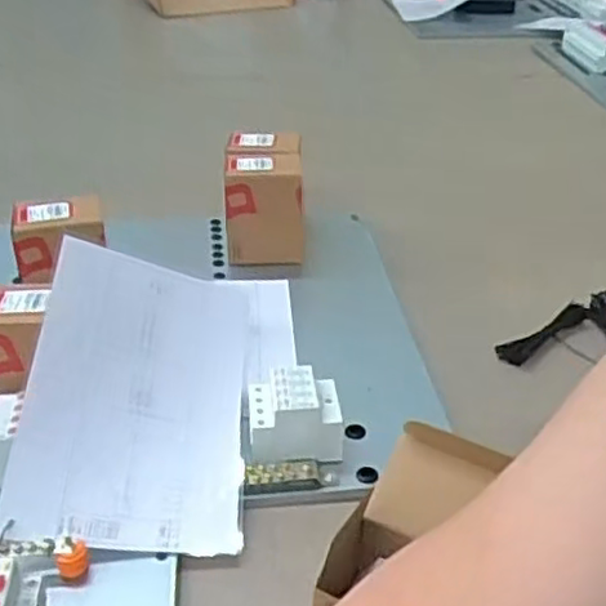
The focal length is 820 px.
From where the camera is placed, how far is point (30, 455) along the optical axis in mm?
753

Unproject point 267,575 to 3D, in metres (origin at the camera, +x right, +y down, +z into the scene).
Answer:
(-0.031, 0.239, 0.723)

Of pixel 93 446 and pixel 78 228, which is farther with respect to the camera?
pixel 78 228

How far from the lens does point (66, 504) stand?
0.736m

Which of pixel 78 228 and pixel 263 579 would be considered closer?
pixel 263 579

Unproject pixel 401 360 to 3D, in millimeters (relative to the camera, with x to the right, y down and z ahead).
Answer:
(135, 79, 1129)

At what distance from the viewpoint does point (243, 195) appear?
3.720 ft

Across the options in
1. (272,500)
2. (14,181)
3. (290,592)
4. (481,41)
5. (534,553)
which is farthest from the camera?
(481,41)

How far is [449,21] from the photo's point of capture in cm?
236.9

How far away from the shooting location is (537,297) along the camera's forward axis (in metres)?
1.179

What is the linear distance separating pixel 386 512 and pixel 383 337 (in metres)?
0.482

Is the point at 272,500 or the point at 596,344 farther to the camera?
the point at 596,344

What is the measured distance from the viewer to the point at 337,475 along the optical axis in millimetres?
807

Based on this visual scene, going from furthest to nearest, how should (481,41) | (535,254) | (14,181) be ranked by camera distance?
(481,41)
(14,181)
(535,254)

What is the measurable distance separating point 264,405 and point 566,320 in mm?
439

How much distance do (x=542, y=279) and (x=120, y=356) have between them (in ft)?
2.082

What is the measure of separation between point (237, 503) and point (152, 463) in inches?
3.51

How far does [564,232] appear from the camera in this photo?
1.152m

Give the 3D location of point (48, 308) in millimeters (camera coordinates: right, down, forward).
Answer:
(-251, 6, 816)

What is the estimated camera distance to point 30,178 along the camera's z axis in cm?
167.6

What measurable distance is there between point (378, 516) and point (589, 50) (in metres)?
1.691

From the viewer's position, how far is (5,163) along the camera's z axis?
164.8 cm

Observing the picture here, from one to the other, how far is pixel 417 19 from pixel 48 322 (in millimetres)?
1978
